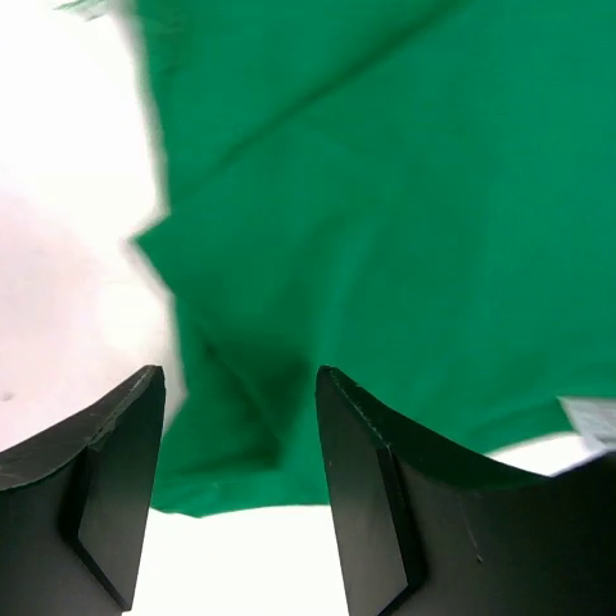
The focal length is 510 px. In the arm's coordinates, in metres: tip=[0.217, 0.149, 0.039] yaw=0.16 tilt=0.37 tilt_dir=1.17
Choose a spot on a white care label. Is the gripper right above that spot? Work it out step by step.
White care label: pixel (606, 422)
Spot straight below the gripper: (216, 304)
Offset right in the picture ~ 0.189 m
Offset up in the picture ~ -0.083 m
Picture right, in the arm's axes = (cos(yaw), sin(yaw)) = (cos(0.16), sin(0.16)) = (0.987, 0.159)
Picture up, in the arm's axes = (-sin(yaw), cos(yaw)) = (-0.159, 0.987)
Move = offset right * picture right + offset up * picture up = 0.189 * (0.987, 0.159) + (-0.083) * (-0.159, 0.987) = (0.200, -0.052) m
New position = tip + move = (0.217, 0.149) + (0.200, -0.052) = (0.417, 0.097) m
Distance to move = sqrt(0.200**2 + (-0.052)**2) = 0.207 m
Lined up (within 0.02 m)? 0.207 >= 0.02, so no
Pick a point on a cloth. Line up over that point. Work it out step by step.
Cloth: pixel (410, 182)
Spot straight below the gripper: (216, 304)
Offset right in the picture ~ 0.069 m
Offset up in the picture ~ 0.040 m
Picture right, in the arm's axes = (cos(yaw), sin(yaw)) = (cos(0.16), sin(0.16)) = (0.987, 0.159)
Picture up, in the arm's axes = (-sin(yaw), cos(yaw)) = (-0.159, 0.987)
Move = offset right * picture right + offset up * picture up = 0.069 * (0.987, 0.159) + 0.040 * (-0.159, 0.987) = (0.062, 0.050) m
New position = tip + move = (0.217, 0.149) + (0.062, 0.050) = (0.279, 0.199) m
Distance to move = sqrt(0.062**2 + 0.050**2) = 0.080 m
Lined up before moving (within 0.02 m)? 0.080 >= 0.02, so no
